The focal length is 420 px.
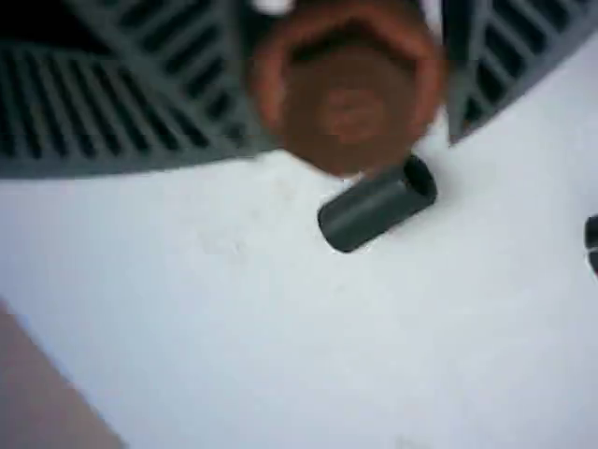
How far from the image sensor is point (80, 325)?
20.6cm

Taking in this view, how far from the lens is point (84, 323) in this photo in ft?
0.675

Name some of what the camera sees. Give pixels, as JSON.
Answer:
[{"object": "held bolt", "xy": [350, 98]}, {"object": "black sleeve", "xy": [378, 205]}]

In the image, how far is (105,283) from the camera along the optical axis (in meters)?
0.208

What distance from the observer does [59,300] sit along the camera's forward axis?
0.204 m
